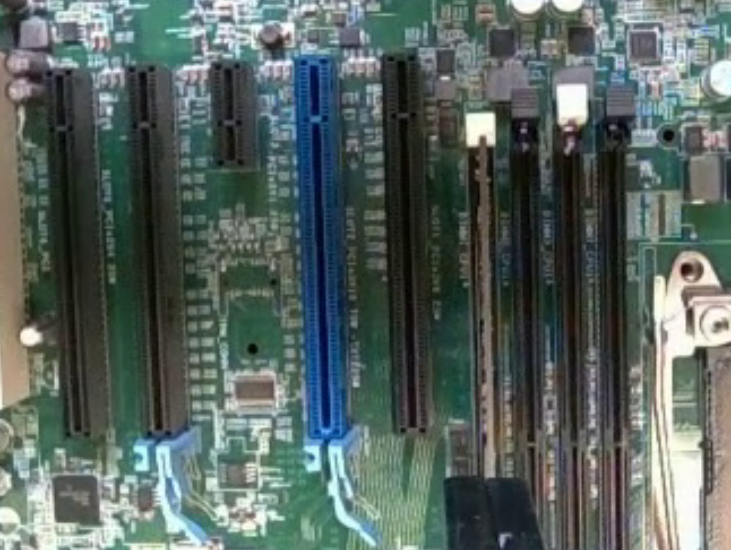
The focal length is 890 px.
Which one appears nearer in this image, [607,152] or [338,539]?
[607,152]

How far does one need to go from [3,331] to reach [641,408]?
0.15 meters

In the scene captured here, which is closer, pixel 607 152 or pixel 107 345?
pixel 607 152

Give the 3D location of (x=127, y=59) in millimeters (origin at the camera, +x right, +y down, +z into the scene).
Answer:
(-59, -53, 223)

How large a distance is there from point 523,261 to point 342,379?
5.2 centimetres

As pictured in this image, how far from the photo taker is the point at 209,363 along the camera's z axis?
0.23 metres

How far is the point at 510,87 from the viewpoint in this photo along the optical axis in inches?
8.18

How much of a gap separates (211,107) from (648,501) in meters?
0.14

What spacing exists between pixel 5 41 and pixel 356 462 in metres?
0.14

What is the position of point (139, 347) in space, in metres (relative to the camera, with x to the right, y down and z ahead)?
(-0.056, 0.018, 0.225)

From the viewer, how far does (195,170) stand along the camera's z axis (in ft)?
0.73

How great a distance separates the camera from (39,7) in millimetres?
223

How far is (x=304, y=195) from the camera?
212 mm

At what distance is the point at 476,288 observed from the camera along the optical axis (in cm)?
21.4

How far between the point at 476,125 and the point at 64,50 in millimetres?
106

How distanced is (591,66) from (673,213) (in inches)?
1.59

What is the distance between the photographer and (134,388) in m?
0.23

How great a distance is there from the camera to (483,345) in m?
0.21

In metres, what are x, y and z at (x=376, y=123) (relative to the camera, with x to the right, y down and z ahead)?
(0.003, -0.037, 0.216)

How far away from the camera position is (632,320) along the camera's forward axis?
0.695 feet

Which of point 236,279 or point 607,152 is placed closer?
point 607,152
